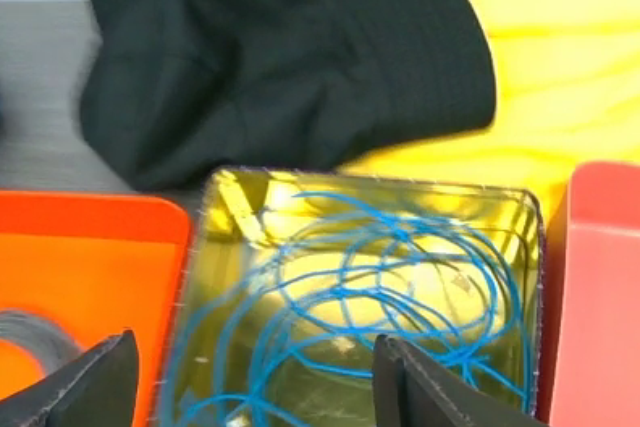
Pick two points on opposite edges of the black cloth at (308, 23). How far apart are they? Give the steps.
Actual size ≈ 21.5 cm
Endpoints: (100, 49), (469, 4)
Size in the image = sqrt((469 - 100)^2 + (49 - 4)^2) = 372 px
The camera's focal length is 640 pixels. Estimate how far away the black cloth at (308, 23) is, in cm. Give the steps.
Depth = focal length * actual size / size in the image = 640 * 21.5 / 372 = 37.0 cm
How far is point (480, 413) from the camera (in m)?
0.098
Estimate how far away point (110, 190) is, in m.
0.426
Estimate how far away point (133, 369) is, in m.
0.147
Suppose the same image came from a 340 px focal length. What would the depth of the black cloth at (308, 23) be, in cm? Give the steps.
Depth = focal length * actual size / size in the image = 340 * 21.5 / 372 = 19.7 cm
